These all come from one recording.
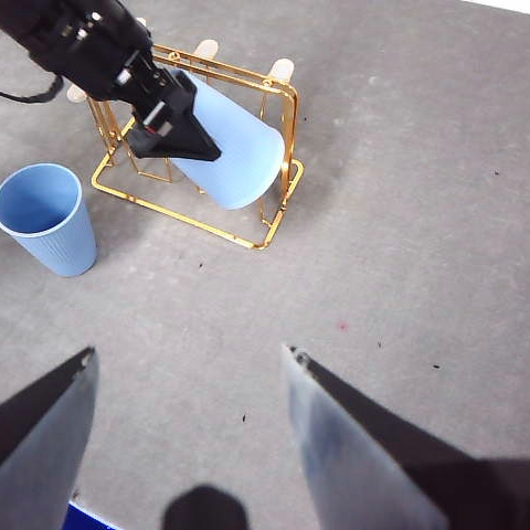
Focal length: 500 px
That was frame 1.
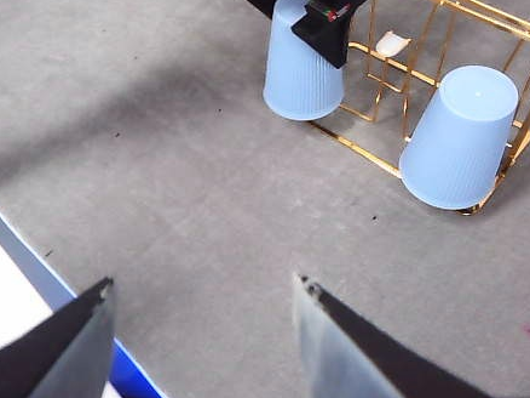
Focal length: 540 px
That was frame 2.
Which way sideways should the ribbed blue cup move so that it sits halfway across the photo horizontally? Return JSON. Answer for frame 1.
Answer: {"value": "right"}
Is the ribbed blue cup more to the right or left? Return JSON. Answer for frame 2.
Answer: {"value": "right"}
